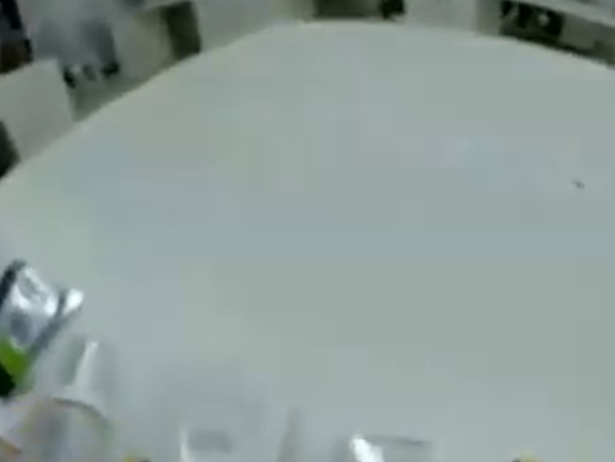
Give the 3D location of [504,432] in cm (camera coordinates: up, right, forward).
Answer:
(-9.3, 9.3, 15.6)

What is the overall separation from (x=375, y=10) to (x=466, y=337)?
351.9 cm

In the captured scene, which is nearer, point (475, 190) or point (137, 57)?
point (475, 190)

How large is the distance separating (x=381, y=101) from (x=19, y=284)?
423 millimetres

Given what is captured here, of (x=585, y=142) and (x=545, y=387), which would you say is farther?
(x=585, y=142)

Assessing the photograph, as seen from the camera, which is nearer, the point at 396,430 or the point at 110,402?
the point at 396,430

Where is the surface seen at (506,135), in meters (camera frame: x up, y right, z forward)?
(0.106, 0.202, 0.375)

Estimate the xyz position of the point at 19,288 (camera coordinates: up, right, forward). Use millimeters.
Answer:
(-38, -245, 276)

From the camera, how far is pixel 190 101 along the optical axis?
0.548 m

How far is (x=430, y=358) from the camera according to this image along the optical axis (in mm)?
194

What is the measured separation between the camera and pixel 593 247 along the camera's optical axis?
9.51 inches

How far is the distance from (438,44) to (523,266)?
58.9cm

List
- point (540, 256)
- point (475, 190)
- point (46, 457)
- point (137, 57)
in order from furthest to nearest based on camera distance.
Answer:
point (137, 57)
point (475, 190)
point (540, 256)
point (46, 457)

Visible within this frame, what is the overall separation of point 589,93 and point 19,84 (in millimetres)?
2134

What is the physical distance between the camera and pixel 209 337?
0.223 m

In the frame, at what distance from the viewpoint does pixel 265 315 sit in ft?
0.757

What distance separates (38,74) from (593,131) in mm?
2125

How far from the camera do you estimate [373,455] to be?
15.9 cm

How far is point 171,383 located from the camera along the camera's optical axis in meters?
0.201

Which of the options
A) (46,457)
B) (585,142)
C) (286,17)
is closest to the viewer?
(46,457)

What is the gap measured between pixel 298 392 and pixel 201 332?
7.2cm

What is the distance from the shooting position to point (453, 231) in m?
0.268

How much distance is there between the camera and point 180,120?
49.3cm
